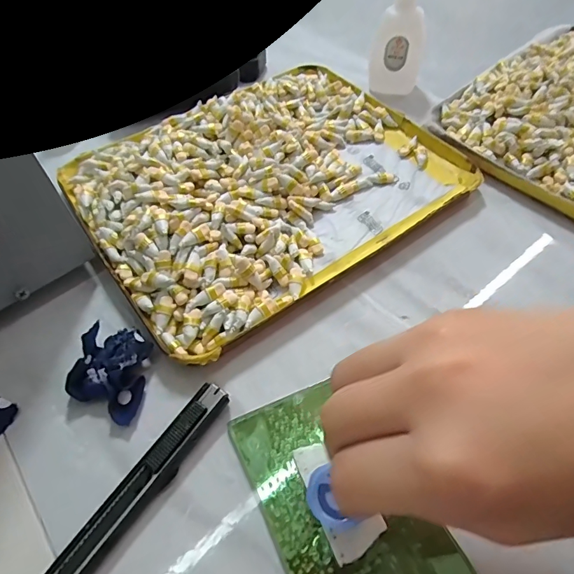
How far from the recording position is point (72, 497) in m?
0.190

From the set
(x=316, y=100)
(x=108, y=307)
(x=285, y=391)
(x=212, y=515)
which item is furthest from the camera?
(x=316, y=100)

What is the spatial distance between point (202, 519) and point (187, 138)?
0.249m

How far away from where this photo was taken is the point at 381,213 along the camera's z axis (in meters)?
0.282

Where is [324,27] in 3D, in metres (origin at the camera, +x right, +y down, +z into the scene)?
(0.041, -0.283, 0.450)

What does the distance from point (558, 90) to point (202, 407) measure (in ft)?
1.157

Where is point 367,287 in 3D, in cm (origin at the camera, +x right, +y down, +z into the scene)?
(4.9, 0.1, 25.3)

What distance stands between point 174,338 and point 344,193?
152 mm

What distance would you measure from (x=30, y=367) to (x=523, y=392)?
0.238m

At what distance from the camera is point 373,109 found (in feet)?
1.114

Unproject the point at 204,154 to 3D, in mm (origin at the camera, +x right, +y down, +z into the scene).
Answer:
(-60, -97, 303)

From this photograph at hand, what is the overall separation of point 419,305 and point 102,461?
0.189 meters

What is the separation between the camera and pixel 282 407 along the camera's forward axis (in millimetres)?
209

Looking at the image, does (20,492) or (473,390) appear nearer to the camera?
(473,390)

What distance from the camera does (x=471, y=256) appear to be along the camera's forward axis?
26.5cm

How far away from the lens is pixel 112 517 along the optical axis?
7.13 inches

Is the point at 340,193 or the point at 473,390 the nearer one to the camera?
the point at 473,390

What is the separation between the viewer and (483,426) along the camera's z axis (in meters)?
0.102

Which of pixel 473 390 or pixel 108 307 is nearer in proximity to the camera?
pixel 473 390

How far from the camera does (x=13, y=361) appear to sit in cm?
23.2

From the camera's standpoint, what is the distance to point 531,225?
277 millimetres

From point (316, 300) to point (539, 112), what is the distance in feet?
0.752

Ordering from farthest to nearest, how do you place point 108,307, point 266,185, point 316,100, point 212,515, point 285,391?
point 316,100 > point 266,185 > point 108,307 > point 285,391 > point 212,515
